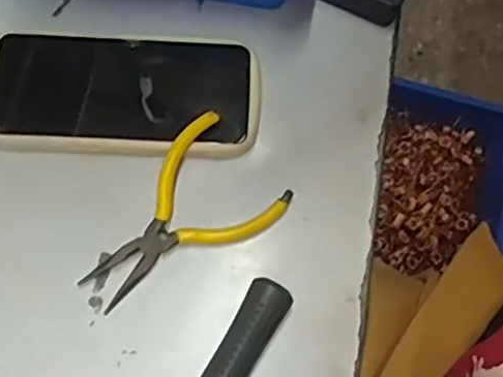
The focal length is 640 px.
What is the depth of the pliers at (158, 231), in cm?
36.4
